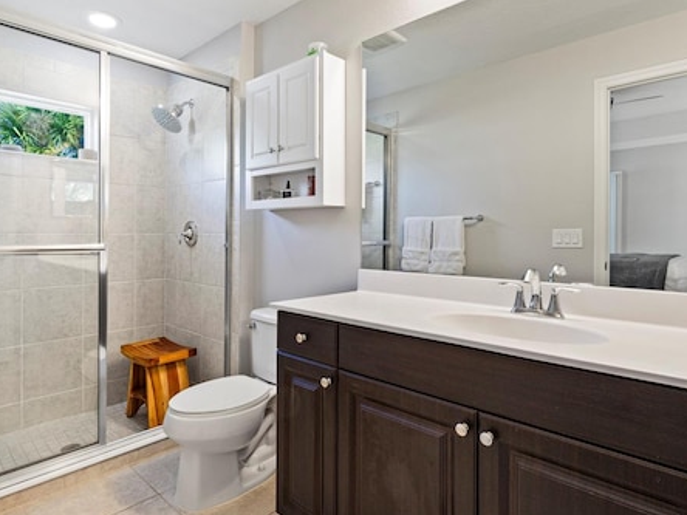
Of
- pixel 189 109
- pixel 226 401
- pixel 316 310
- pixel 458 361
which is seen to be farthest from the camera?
pixel 189 109

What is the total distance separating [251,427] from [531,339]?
3.84 feet

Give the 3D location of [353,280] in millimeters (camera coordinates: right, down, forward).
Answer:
(42, 108, 2116)

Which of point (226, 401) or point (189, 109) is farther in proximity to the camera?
point (189, 109)

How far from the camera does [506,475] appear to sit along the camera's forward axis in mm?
1081

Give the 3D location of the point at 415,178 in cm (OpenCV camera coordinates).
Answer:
(30, -34, 190)

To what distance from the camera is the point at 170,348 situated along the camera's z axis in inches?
106

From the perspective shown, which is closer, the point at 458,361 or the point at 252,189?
the point at 458,361

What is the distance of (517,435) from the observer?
106 centimetres

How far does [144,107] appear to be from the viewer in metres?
2.64

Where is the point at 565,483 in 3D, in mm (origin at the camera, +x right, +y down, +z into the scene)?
(471, 482, 997)

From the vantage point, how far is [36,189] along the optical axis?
7.18 ft

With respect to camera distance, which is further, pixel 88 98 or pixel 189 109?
pixel 189 109

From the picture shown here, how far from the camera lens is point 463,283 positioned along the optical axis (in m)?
1.74

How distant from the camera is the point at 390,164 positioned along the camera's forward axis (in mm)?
1973

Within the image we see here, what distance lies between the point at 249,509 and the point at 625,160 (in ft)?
6.16

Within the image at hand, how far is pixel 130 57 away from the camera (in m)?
2.16

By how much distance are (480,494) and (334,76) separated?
5.75ft

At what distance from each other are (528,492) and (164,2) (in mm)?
2667

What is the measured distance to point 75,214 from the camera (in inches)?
88.4

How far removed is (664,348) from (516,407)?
1.20 feet

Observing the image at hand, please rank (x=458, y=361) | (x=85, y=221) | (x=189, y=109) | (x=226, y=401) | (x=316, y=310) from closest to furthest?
1. (x=458, y=361)
2. (x=316, y=310)
3. (x=226, y=401)
4. (x=85, y=221)
5. (x=189, y=109)

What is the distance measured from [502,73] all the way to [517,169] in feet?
1.21
